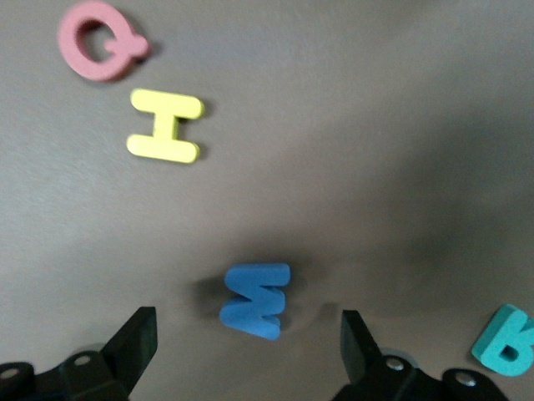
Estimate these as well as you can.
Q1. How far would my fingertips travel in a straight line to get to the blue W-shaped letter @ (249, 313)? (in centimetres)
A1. 0.9cm

